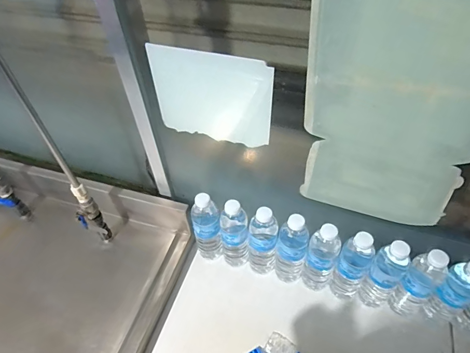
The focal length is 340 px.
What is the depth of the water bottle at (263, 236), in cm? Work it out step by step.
Edges: (266, 206), (257, 273)
Physical size ≈ 14.5 cm
Size in the image = √((266 − 257)² + (273 − 206)²) = 68 px
Distance = focal length × physical size ÷ size in the image = 340 × 14.5 ÷ 68 = 72.5 cm
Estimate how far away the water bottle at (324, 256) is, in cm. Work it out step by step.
Edges: (332, 223), (310, 288)
Physical size ≈ 14.2 cm
Size in the image = √((332 − 310)² + (288 − 223)²) = 69 px
Distance = focal length × physical size ÷ size in the image = 340 × 14.2 ÷ 69 = 70.0 cm
